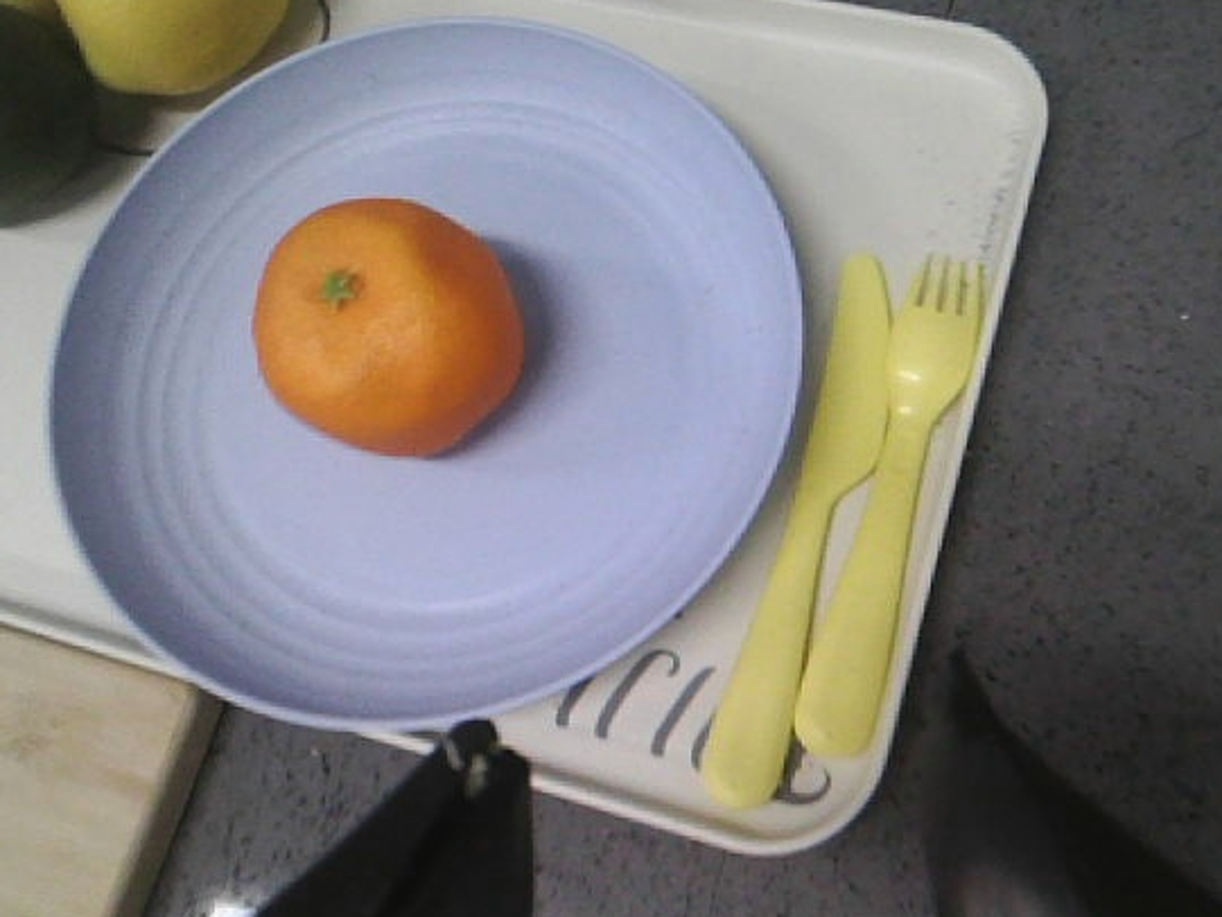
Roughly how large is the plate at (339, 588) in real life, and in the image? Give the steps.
Real size ≈ 21.6 cm
Opposite edges: (55, 374), (798, 374)
Apparent size = 798 − 55 = 743 px
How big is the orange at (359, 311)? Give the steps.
Real size ≈ 7.1 cm
Opposite edges: (267, 265), (512, 387)
Apparent size = √((512 − 267)² + (387 − 265)²) = 274 px
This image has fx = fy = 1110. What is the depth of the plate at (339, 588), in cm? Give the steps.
Distance = focal length × real size / apparent size = 1110 × 21.6 / 743 = 32.3 cm
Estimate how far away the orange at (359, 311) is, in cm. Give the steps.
Distance = focal length × real size / apparent size = 1110 × 7.1 / 274 = 28.8 cm
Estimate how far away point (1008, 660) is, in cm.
31.0
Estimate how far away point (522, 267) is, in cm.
35.5
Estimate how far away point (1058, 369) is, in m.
0.332
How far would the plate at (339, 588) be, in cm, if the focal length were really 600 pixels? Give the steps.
Distance = focal length × real size / apparent size = 600 × 21.6 / 743 = 17.4 cm
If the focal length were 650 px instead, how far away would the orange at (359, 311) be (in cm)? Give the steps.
Distance = focal length × real size / apparent size = 650 × 7.1 / 274 = 16.8 cm
